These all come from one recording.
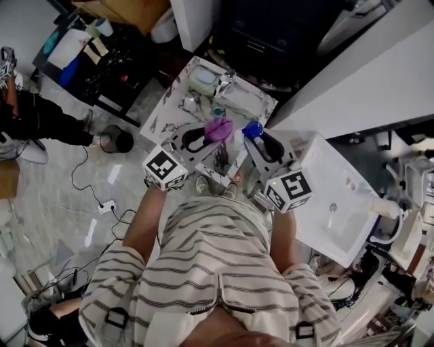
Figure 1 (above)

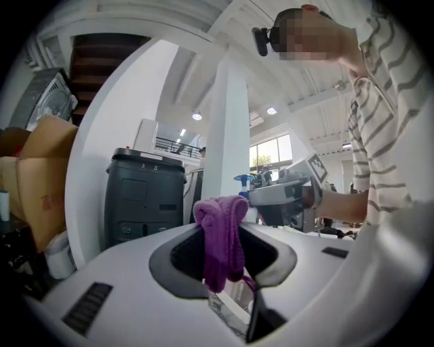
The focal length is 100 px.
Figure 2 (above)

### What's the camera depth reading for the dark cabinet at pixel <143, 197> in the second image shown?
53.8 cm

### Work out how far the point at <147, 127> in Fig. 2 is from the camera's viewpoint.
144.0 cm

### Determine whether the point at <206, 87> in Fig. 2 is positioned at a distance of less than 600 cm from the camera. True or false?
true

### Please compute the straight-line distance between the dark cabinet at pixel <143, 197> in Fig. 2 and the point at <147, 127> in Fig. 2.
149.1 cm

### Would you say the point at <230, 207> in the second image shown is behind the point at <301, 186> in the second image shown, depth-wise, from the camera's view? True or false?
false

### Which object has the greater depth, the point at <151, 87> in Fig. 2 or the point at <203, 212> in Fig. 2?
the point at <151, 87> in Fig. 2

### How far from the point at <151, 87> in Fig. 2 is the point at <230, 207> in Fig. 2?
206.2 cm

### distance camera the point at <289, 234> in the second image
6.4 cm

